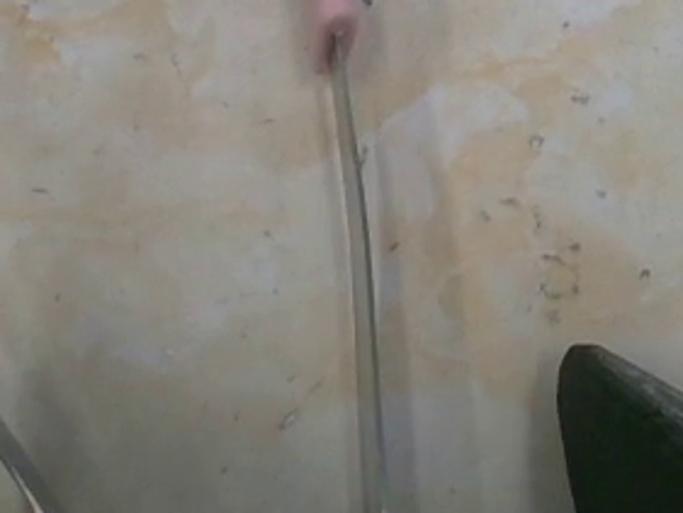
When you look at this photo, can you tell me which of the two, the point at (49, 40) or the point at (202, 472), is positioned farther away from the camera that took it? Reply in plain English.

The point at (49, 40) lies farther out.

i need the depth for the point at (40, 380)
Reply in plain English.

I'd estimate 16.2 centimetres.

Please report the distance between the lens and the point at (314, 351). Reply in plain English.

Looks like 16.0 centimetres.

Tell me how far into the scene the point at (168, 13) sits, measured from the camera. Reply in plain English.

The depth is 18.1 centimetres.

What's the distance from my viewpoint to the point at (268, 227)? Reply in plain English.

I'd estimate 16.7 centimetres.

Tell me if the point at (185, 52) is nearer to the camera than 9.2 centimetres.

No.

